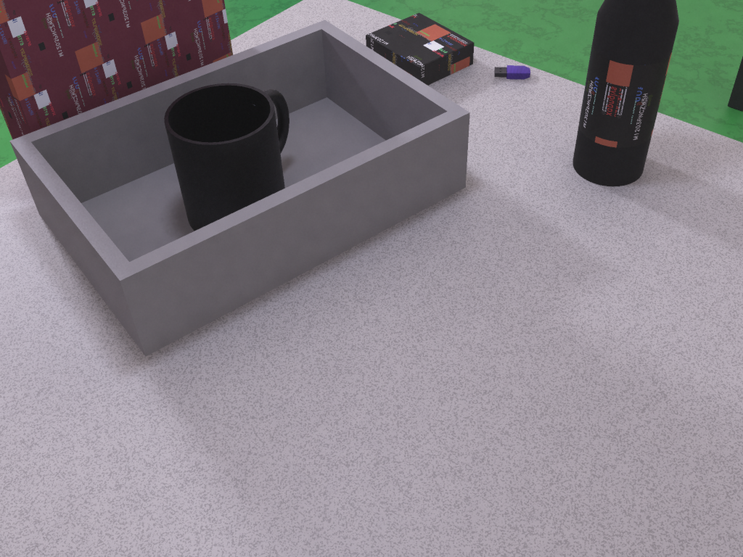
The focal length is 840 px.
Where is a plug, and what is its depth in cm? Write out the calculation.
Pixel: (513, 72)
Opposite edges: (494, 72), (530, 72)
Span in pixels = 530 − 494 = 36 px
Real span ≈ 3.5 cm
Depth = focal length × real span ÷ span in pixels = 840 × 3.5 ÷ 36 = 81.7 cm
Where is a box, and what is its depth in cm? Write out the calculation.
Pixel: (422, 48)
Opposite edges: (384, 27), (461, 69)
Span in pixels = √((461 − 384)² + (69 − 27)²) = 88 px
Real span ≈ 9.2 cm
Depth = focal length × real span ÷ span in pixels = 840 × 9.2 ÷ 88 = 87.8 cm
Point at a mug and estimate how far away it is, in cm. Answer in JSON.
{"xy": [231, 163], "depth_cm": 61.9}
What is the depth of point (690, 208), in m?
0.688
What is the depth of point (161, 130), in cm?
72.3
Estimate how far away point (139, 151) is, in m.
0.721
